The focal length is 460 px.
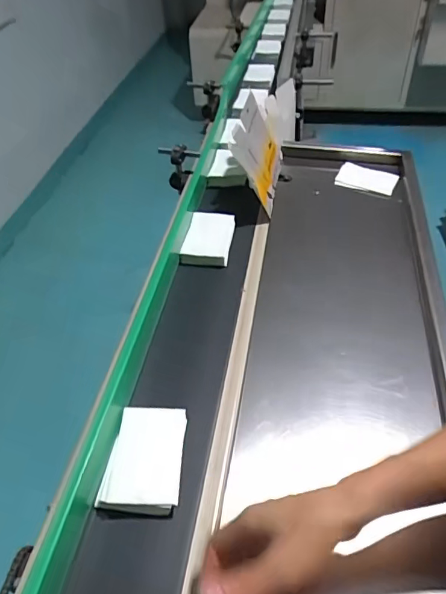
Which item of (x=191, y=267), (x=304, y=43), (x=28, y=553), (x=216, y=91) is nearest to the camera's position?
(x=28, y=553)

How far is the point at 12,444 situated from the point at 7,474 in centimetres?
7.0

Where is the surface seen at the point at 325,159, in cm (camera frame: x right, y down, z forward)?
(20.6, -27.4, 92.2)

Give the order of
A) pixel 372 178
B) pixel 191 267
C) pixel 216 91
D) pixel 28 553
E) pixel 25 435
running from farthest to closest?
pixel 25 435
pixel 216 91
pixel 372 178
pixel 191 267
pixel 28 553

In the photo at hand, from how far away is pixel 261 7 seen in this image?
180.4cm

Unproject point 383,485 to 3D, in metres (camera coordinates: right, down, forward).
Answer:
(0.118, 0.138, 0.338)

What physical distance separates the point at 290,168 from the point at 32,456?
948mm

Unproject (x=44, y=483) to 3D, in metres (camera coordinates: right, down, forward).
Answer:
(-0.454, 0.475, 1.174)

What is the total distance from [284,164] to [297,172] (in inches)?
1.26

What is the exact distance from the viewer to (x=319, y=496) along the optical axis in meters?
0.351

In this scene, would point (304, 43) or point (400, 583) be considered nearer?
point (400, 583)

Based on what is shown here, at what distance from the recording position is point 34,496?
1.156 m

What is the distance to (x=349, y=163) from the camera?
888 mm

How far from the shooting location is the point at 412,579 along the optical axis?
49.4 cm

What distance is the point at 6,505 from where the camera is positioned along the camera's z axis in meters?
1.134

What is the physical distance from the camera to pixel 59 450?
3.991 feet

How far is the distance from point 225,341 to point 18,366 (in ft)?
2.348

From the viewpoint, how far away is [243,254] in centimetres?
72.2

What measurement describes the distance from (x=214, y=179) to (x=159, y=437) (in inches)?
20.38

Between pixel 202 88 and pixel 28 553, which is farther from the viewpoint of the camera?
pixel 202 88

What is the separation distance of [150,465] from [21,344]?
872 mm

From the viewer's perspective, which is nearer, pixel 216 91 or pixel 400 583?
pixel 400 583

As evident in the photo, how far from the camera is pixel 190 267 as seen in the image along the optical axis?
70.3 centimetres
